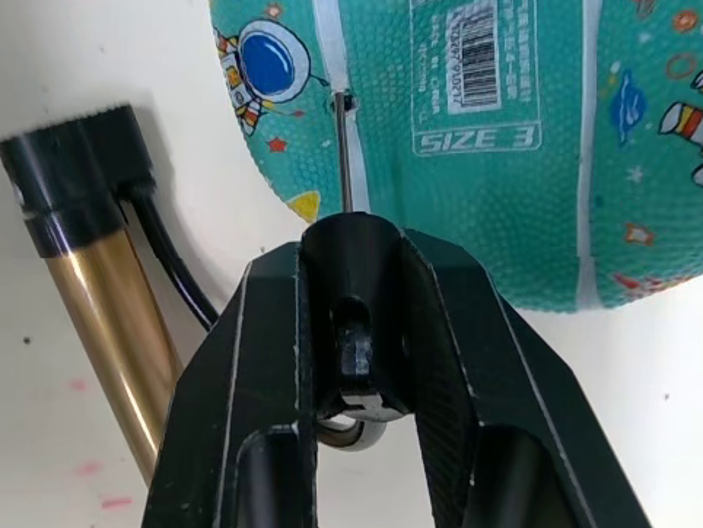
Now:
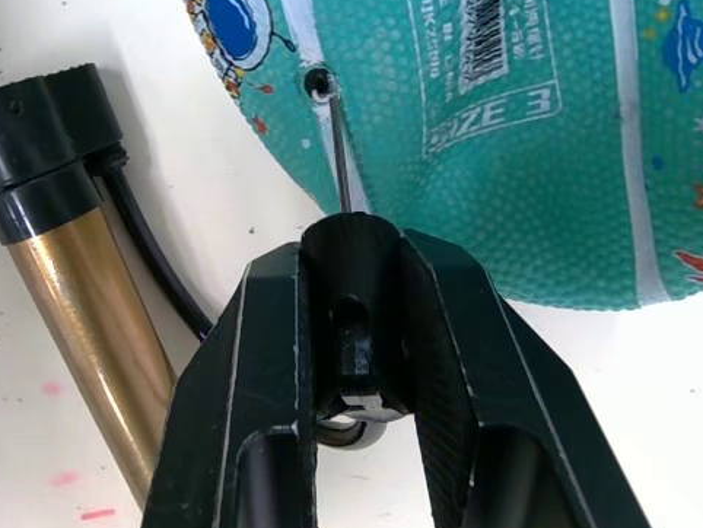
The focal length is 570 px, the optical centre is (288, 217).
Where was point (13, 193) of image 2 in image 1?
[54, 215]
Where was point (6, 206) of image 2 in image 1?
[47, 226]
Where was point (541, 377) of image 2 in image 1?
on the gripper
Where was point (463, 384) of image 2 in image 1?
on the gripper
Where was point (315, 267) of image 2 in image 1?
on the gripper
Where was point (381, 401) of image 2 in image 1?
on the gripper
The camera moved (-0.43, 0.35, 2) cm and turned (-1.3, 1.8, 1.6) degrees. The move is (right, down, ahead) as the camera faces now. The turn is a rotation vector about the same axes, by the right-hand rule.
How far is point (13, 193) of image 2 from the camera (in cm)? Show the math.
Match in image 1: (54, 215)
Lens distortion: small
Without the rotation = (54, 215) rotated by (1.3, -1.8, -1.6) degrees = (33, 209)
Parallax in x = 33 − 13 = 20 px
Pixels from centre = 33 − 288 = -255 px
Depth = (focal length × move right − pixels from centre × move ahead) ÷ parallax = (570 × (-0.43) − (-255) × 2) ÷ 20 = (-245.1 − (-510)) ÷ 20 = 264.9 ÷ 20 = 13.2 cm
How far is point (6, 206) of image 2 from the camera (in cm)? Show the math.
Match in image 1: (47, 226)
Lens distortion: small
Without the rotation = (47, 226) rotated by (1.3, -1.8, -1.6) degrees = (26, 220)
Parallax in x = 26 − 6 = 20 px
Pixels from centre = 26 − 288 = -262 px
Depth = (focal length × move right − pixels from centre × move ahead) ÷ parallax = (570 × (-0.43) − (-262) × 2) ÷ 20 = (-245.1 − (-524)) ÷ 20 = 278.9 ÷ 20 = 13.9 cm
